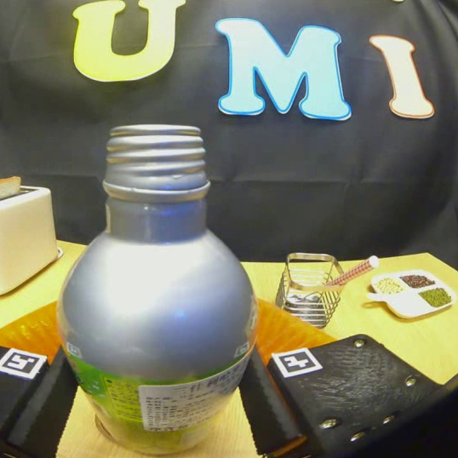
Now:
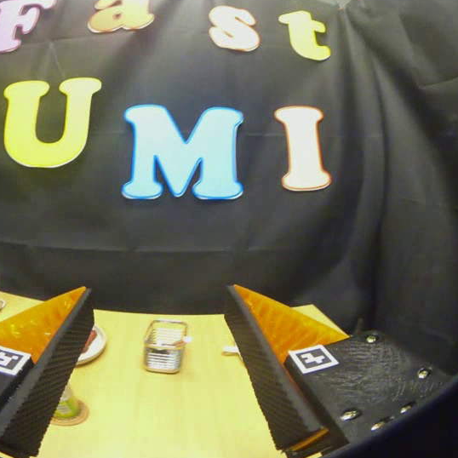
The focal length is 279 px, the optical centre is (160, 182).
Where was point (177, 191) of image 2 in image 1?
[282, 107]
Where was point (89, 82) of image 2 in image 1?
out of view
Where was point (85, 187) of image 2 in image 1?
[172, 103]
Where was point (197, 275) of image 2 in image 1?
[306, 212]
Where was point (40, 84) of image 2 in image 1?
[115, 2]
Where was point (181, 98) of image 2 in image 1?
[273, 17]
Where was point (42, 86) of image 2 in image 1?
[118, 4]
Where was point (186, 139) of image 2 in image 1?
[286, 52]
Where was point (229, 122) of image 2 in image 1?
[328, 40]
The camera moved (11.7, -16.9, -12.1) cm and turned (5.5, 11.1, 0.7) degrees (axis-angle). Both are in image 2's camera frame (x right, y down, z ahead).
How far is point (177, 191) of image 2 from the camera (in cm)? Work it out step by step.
Match in image 1: (282, 107)
Lens distortion: too large to triangulate
Estimated depth ≈ 76.4 cm
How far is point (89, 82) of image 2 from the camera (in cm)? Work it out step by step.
Match in image 1: out of view, so can't triangulate
Estimated depth ≈ 77.7 cm
